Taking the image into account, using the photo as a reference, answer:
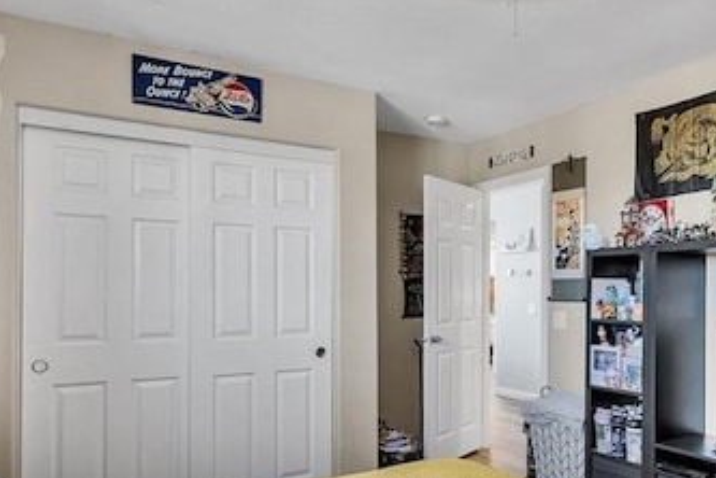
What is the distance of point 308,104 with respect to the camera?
386cm

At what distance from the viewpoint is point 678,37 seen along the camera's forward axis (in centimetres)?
293

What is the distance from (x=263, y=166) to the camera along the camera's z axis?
3.73 meters

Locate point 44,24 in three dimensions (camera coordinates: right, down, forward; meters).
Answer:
(-1.44, -0.98, 3.28)

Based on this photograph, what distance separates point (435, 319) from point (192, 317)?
167cm

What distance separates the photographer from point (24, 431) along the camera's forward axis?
3.09 m

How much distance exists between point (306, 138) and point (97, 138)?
3.58 ft

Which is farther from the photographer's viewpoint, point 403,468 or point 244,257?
point 244,257

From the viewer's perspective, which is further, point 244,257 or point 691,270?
point 244,257

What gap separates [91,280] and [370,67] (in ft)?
5.98

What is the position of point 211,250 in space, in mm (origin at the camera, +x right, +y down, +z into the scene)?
(-766, 81, 3550)

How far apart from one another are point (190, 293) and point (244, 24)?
1.38 metres

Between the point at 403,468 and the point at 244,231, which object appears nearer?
the point at 403,468

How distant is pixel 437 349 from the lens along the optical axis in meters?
4.33

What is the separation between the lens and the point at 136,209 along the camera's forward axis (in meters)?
3.41

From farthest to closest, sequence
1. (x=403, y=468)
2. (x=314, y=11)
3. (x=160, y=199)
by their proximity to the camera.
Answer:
(x=160, y=199) > (x=314, y=11) > (x=403, y=468)

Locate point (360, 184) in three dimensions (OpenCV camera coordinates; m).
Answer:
(0.04, -0.32, 3.97)

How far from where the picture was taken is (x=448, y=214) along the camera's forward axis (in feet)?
14.9

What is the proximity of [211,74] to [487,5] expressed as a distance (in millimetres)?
1595

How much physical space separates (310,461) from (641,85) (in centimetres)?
293

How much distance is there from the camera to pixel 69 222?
3272mm

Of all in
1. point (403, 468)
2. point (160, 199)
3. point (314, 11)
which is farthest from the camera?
point (160, 199)

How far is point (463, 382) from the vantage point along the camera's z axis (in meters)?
4.59
